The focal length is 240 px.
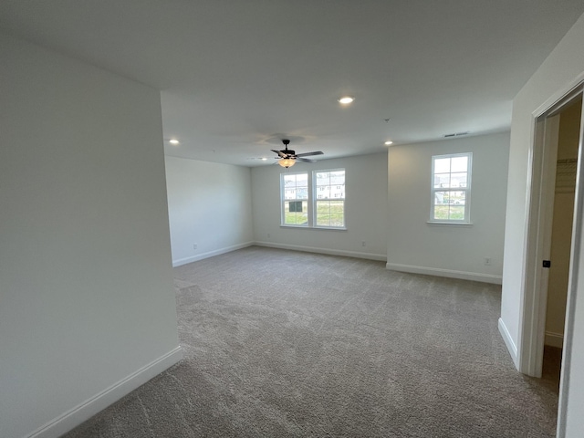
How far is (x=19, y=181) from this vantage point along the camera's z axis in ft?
4.70

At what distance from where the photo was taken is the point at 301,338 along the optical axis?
8.68ft

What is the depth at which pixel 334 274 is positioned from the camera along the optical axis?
4812 mm

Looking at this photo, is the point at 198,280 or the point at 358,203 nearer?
the point at 198,280

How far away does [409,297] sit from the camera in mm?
3656

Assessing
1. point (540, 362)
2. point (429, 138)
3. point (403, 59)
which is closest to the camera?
point (403, 59)

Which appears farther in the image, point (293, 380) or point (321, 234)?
point (321, 234)

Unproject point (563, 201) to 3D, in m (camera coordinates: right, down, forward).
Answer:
(2.66, -0.17, 2.39)

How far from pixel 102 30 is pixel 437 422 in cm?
317

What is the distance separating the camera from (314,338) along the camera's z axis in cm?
264

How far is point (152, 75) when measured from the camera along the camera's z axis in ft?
6.14

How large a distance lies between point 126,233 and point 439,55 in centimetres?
264

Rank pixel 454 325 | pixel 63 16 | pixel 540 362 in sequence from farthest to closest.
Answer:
pixel 454 325
pixel 540 362
pixel 63 16

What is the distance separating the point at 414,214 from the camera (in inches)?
185

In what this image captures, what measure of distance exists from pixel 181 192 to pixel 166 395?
4551 millimetres

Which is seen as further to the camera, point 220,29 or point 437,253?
point 437,253

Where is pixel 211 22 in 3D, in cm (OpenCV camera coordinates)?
(-43, -105, 131)

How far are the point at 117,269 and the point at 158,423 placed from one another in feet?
3.70

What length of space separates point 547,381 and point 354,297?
2.05m

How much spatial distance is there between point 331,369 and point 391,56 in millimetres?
2518

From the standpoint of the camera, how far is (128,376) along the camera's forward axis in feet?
6.46

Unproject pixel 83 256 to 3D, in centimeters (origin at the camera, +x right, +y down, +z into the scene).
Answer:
(-146, 27, 171)

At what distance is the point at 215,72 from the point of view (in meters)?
1.84
